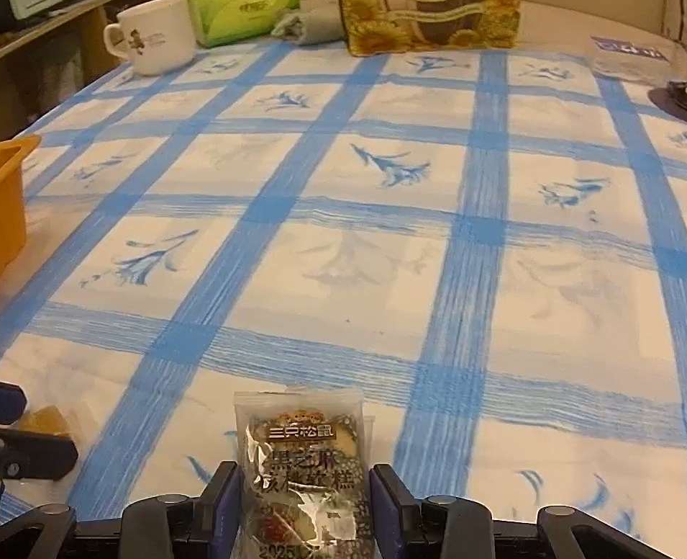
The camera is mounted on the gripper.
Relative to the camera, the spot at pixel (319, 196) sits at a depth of 0.326 m.
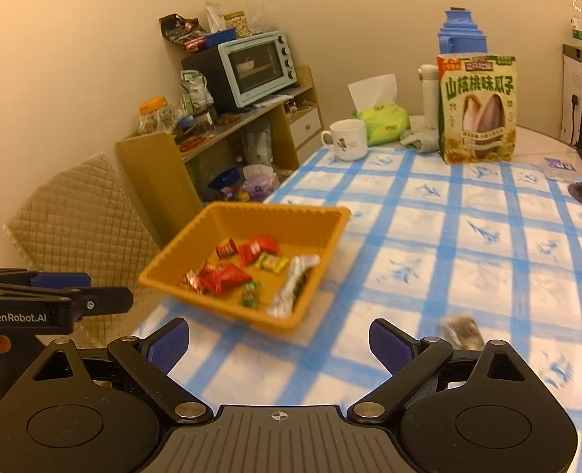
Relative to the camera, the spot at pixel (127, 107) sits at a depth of 1.045 m.
